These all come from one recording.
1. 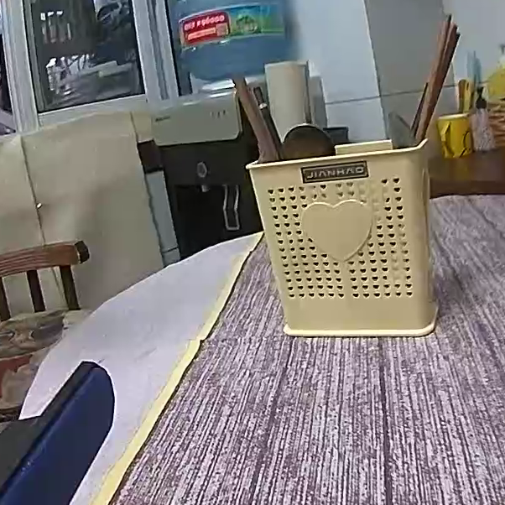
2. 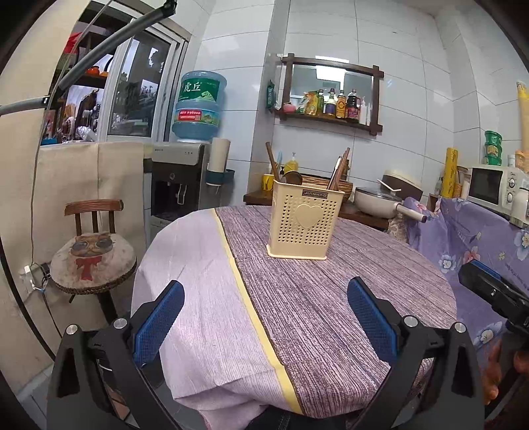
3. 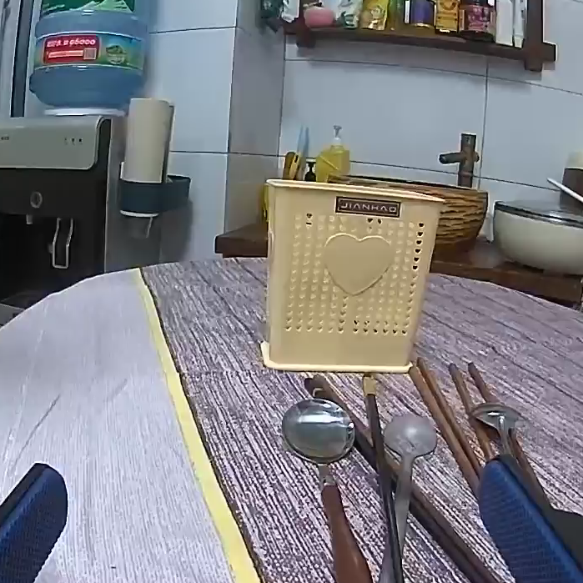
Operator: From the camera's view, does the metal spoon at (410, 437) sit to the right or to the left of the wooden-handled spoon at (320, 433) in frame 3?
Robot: Right
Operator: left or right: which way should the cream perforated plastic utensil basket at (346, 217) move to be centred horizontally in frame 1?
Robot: Left
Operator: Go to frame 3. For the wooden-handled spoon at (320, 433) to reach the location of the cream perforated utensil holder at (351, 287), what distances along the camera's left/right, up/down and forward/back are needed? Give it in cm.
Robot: Right: 3 cm; up: 9 cm; forward: 11 cm
